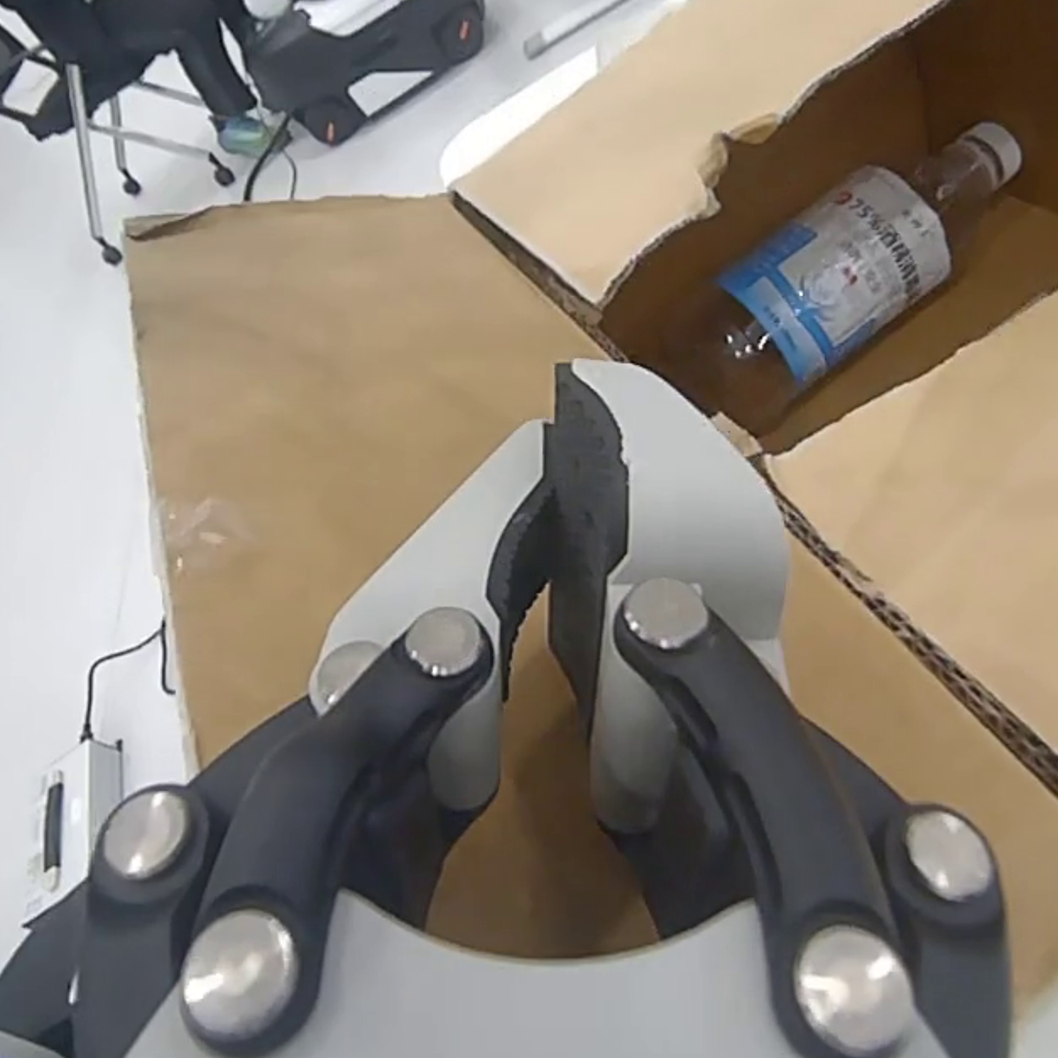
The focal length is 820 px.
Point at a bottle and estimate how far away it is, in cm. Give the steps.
Position in the image: (884, 237)
Endpoints: (806, 211), (894, 320)
Apparent size = √((894 - 806)² + (320 - 211)²) = 140 px
Actual size ≈ 6.4 cm
Distance from the camera = focal length · actual size / apparent size = 820 · 6.4 / 140 = 37.5 cm
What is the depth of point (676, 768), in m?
0.080
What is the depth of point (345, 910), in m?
0.063
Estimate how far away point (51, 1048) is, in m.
0.631
